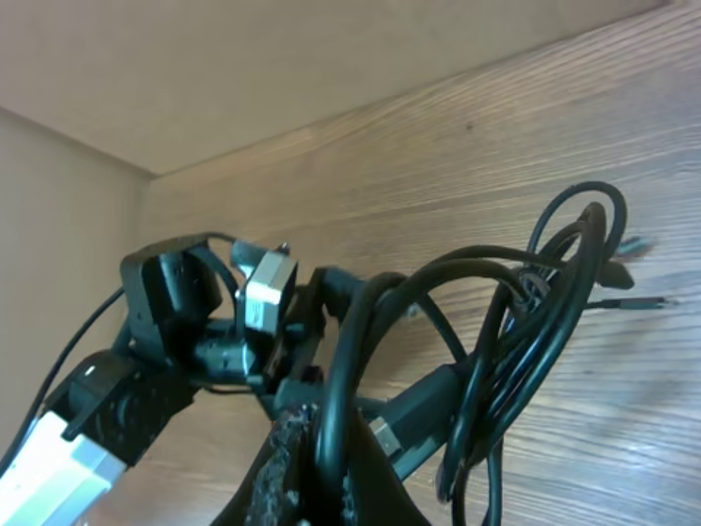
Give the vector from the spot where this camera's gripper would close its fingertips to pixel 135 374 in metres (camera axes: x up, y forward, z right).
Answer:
(-0.047, 0.244, -0.153)

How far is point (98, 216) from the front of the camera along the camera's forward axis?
958 mm

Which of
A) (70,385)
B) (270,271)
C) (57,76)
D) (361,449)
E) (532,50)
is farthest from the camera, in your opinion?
(57,76)

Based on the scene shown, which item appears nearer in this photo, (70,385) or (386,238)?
(70,385)

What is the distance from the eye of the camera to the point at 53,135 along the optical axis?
0.888m

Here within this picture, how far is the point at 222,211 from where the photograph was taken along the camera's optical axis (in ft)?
2.731

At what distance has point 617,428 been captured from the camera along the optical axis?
40.7 centimetres

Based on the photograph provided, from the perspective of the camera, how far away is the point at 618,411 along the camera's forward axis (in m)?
0.410

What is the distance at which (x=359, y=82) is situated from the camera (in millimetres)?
623

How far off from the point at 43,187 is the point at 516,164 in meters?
0.842

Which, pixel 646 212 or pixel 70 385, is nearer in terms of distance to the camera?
pixel 70 385

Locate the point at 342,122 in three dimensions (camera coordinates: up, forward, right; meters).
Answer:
(0.207, 0.696, -0.012)

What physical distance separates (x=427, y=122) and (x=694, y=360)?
380mm

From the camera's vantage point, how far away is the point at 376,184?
24.81 inches

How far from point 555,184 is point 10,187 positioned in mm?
894

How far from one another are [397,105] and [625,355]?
0.406 meters

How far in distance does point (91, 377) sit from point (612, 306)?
1.431 ft

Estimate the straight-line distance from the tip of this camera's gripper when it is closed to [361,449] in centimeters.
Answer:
2.1

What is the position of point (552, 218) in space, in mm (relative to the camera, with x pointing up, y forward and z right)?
(44, 478, 202)

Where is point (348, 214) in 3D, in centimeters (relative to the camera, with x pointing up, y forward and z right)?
(6.7, 64.8, -0.3)

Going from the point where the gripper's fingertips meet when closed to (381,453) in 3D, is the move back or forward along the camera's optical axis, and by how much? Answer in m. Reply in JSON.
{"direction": "back", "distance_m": 0.021}

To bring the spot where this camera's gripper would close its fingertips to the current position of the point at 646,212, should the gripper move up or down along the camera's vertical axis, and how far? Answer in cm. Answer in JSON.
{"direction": "up", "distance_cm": 7.9}

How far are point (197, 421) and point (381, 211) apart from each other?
446 millimetres

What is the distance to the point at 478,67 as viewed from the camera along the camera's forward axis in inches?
22.51

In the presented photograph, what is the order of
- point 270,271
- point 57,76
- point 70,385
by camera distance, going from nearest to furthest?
point 270,271 → point 70,385 → point 57,76

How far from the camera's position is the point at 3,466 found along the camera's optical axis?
0.320 metres

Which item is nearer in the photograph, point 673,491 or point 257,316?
point 257,316
